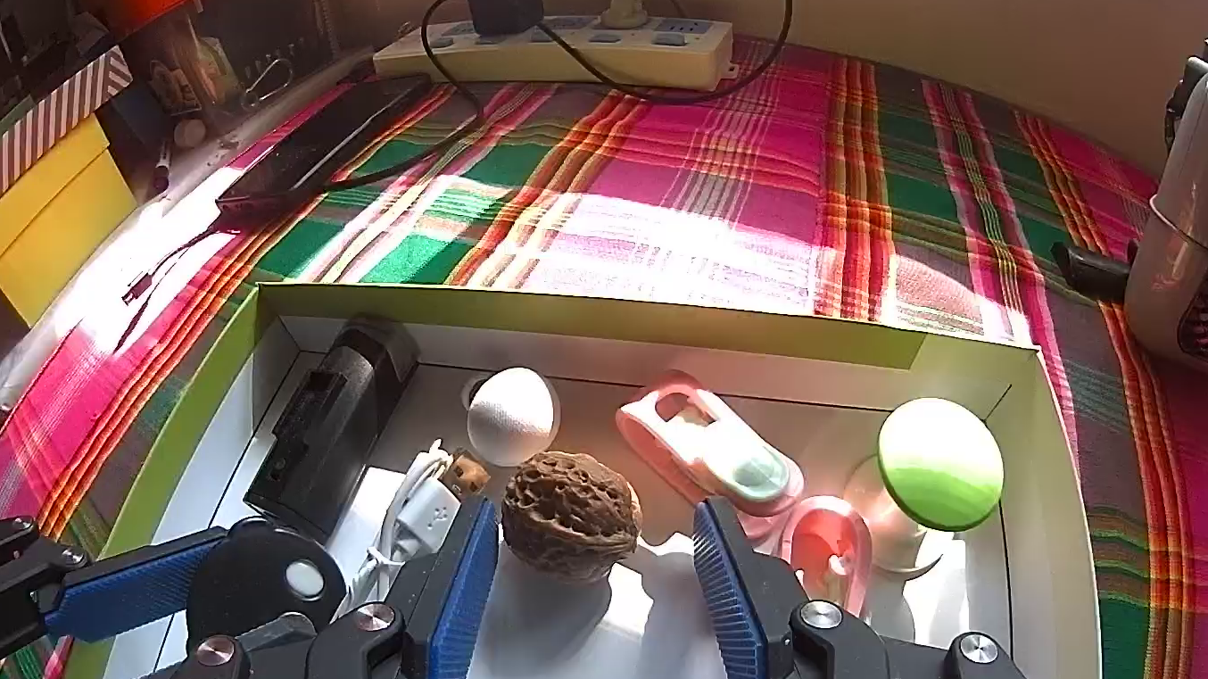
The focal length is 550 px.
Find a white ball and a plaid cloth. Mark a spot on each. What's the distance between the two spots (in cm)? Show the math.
White ball: pixel (509, 414), depth ≈ 13.3 cm
Plaid cloth: pixel (683, 194), depth ≈ 22.4 cm
Gap across the image ≈ 10.5 cm
Depth gap = 22.4 - 13.3 = 9.1 cm
Distance = √(gap across the image² + depth gap²) = √(10.5² + 9.1²) = 13.9 cm
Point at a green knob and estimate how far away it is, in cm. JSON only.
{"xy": [941, 462], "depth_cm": 10.3}
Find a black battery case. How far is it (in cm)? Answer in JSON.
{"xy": [335, 426], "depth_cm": 13.9}
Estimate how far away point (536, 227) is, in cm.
21.6
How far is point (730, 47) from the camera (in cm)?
29.9
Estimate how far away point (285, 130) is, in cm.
34.6
